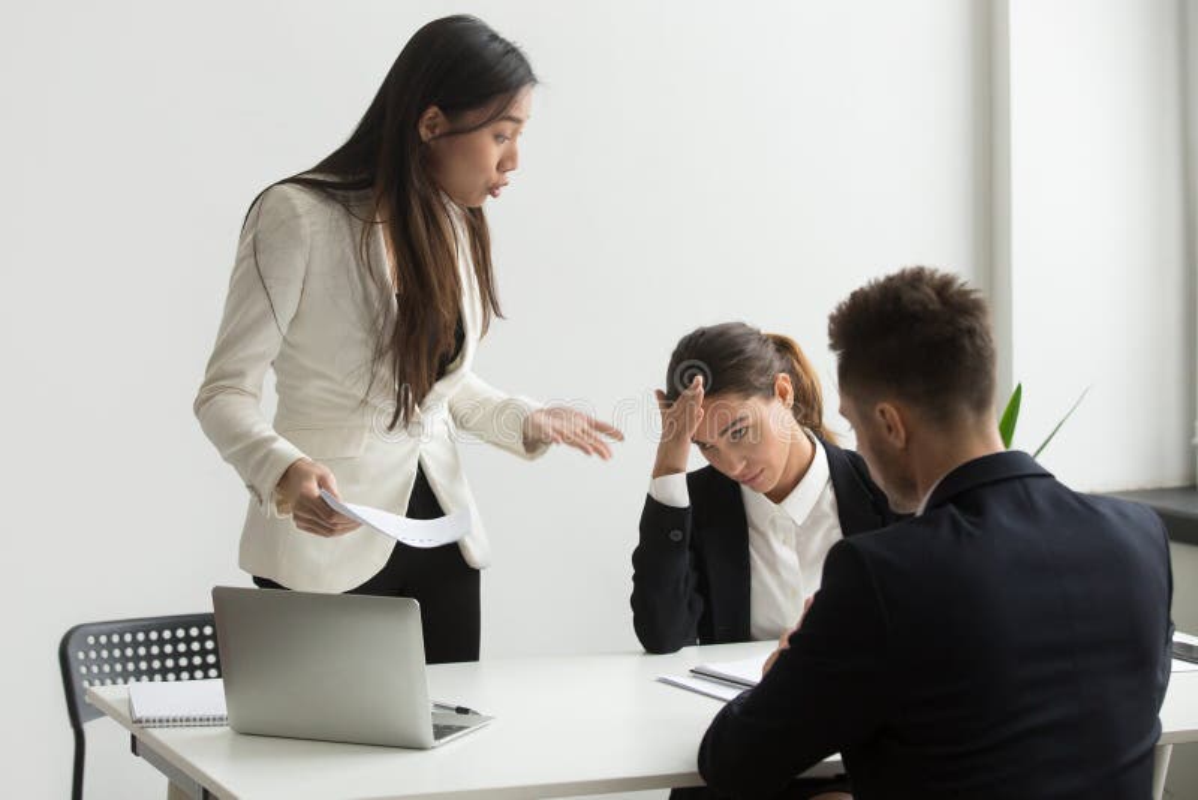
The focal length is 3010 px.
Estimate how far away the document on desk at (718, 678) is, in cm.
510.9
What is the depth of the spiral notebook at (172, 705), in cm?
490.0
